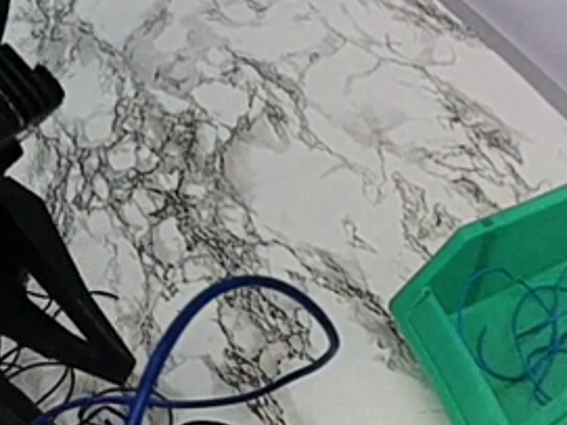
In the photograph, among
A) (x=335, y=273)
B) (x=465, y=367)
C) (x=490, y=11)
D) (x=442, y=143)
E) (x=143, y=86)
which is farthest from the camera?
(x=490, y=11)

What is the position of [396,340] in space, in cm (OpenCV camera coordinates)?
(7.1, 7.9, 44.4)

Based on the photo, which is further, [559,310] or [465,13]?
[465,13]

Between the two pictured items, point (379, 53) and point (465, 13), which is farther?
point (465, 13)

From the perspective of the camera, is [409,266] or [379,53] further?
[379,53]

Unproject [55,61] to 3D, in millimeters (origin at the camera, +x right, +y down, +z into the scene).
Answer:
(-207, -137, 625)

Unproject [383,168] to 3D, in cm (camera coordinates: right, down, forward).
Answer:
(7.5, -3.1, 53.6)

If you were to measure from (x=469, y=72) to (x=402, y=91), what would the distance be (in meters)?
0.067

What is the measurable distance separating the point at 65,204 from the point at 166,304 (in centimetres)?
12.0

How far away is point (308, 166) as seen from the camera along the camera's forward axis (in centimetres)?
53.9

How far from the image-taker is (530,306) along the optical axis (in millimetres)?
450

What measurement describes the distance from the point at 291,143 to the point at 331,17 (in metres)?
0.168

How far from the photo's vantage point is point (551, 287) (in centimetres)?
45.4

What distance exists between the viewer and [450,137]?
0.553m

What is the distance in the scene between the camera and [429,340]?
401 mm

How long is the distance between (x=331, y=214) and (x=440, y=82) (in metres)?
0.170

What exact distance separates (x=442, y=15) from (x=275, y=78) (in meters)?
0.182

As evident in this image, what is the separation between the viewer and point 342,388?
1.391 feet

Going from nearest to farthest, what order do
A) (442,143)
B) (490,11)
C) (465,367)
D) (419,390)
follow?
(465,367)
(419,390)
(442,143)
(490,11)

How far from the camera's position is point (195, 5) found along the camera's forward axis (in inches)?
26.69

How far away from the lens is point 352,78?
1.968 feet

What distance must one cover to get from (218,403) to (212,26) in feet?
1.218

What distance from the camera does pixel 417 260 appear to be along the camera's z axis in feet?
1.582
